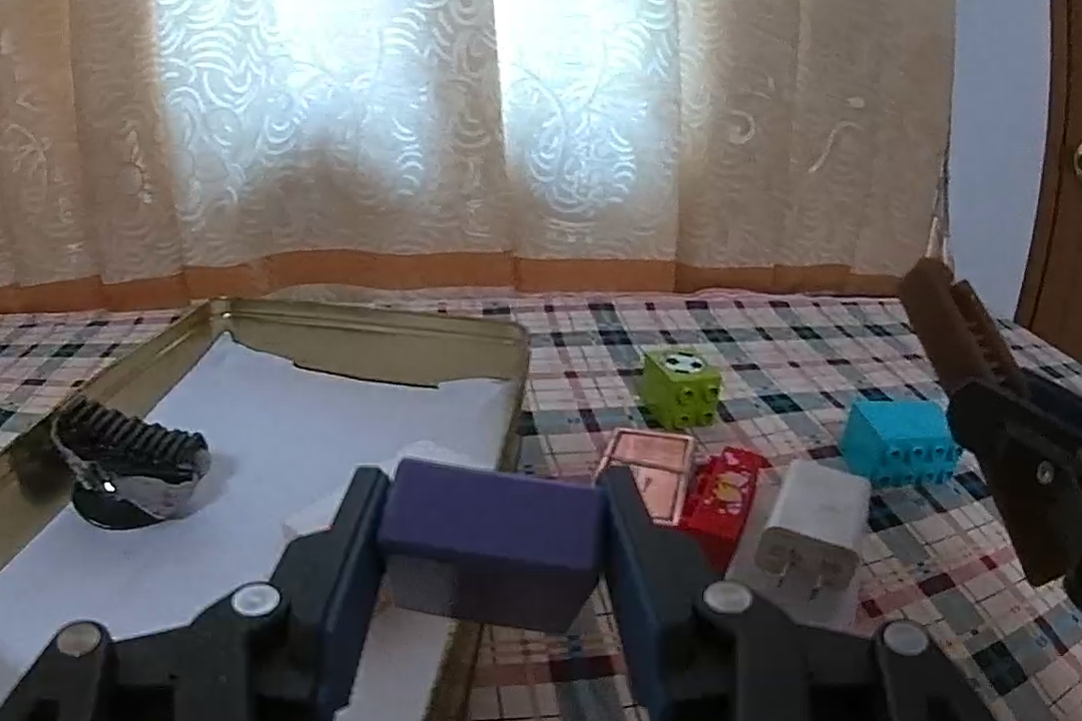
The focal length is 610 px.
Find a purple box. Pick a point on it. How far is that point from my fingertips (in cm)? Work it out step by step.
Where the fingertips would meet: pixel (490, 488), depth ≈ 13.1 cm
Purple box: pixel (478, 545), depth ≈ 9.7 cm
Forward = object depth - fingertip depth = 9.7 - 13.1 = -3.4 cm
Right of the fingertips ≈ -0.2 cm
Down from the fingertips ≈ 0.1 cm
Straight-line distance = √(forward² + right² + down²) = √((-3.4)² + (-0.2)² + 0.1²) = 3.4 cm
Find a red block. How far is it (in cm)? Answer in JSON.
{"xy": [722, 486], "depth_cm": 22.9}
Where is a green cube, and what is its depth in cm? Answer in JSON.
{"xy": [678, 383], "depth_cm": 31.6}
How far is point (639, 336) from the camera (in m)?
0.441
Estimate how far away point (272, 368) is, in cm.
35.1
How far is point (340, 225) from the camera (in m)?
0.494
